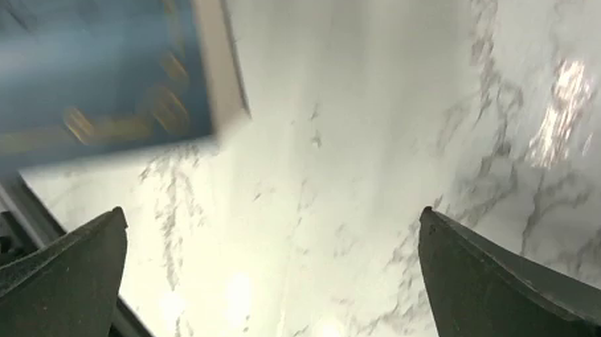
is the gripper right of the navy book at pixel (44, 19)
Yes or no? yes
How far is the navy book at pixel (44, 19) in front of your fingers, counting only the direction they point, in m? 0.024 meters
